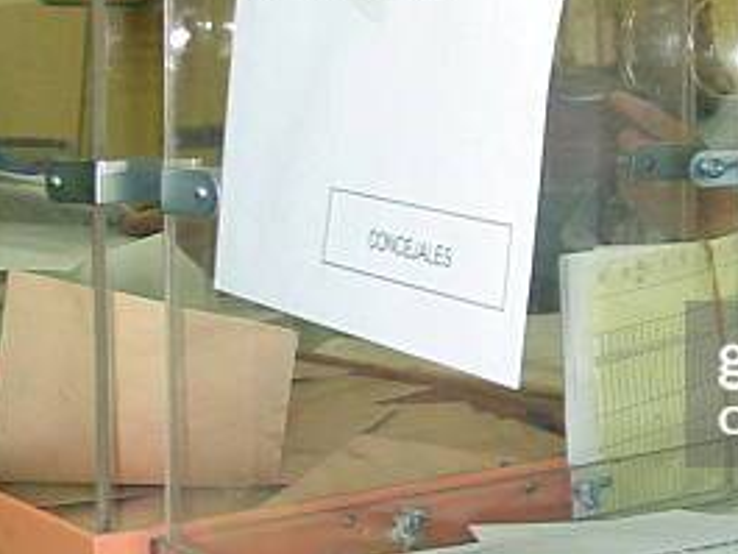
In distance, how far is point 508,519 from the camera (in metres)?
0.73

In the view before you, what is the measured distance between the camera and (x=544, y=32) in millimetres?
529

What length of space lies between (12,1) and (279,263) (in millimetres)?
258

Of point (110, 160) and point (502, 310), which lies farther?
point (110, 160)

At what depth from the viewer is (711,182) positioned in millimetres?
798

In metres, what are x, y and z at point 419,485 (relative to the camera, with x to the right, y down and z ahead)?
(0.02, 0.09, 0.73)

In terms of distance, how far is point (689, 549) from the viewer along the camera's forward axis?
63 cm

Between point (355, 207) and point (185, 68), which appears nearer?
point (355, 207)

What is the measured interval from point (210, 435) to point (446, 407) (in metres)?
0.10

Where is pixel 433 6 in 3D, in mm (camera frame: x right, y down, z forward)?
(21, -91, 568)

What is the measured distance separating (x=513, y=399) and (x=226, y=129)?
0.17 meters

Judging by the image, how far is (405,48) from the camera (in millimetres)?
580

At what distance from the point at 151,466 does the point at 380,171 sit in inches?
7.9

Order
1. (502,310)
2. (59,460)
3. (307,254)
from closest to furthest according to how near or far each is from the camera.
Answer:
(502,310)
(307,254)
(59,460)

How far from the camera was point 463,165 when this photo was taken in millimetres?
547

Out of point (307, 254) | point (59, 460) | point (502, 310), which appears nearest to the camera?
point (502, 310)

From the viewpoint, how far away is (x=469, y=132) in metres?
0.55

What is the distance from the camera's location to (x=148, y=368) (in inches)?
28.7

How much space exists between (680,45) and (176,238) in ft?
0.88

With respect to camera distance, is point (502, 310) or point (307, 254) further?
point (307, 254)

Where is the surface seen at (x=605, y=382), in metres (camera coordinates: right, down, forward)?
(0.10, 0.05, 0.73)

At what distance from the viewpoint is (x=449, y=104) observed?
1.82ft
